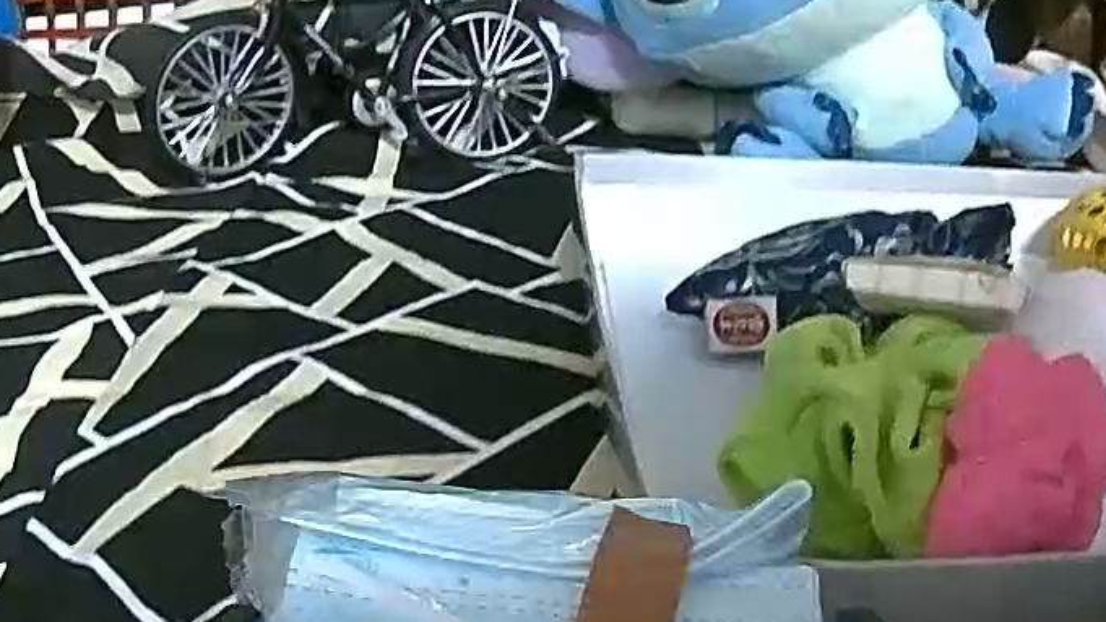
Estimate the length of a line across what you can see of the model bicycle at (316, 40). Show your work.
Real span ~ 16.1 cm
Opposite edges: (156, 51), (545, 26)
Apparent span = sqrt((545 - 156)**2 + (51 - 26)**2) = 390 px
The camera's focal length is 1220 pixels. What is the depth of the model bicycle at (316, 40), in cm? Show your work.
Depth = focal length * real span / apparent span = 1220 * 16.1 / 390 = 50.4 cm
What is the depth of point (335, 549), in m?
0.151
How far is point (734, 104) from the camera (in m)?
0.509
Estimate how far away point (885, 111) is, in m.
0.453
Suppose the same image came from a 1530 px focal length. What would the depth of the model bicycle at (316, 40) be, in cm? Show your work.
Depth = focal length * real span / apparent span = 1530 * 16.1 / 390 = 63.2 cm
